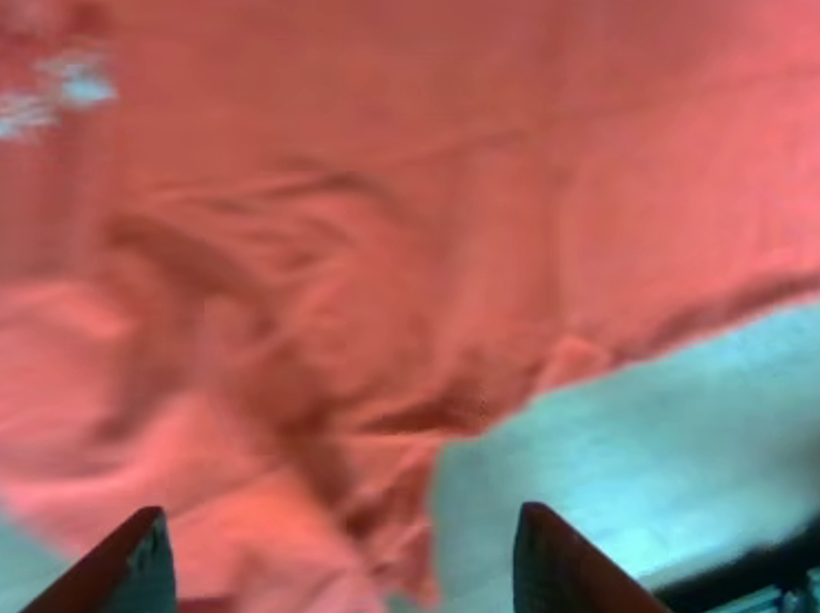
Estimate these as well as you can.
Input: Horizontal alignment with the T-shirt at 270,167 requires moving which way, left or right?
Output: Should be left.
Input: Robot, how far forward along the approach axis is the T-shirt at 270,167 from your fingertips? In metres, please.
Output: 0.191 metres forward.
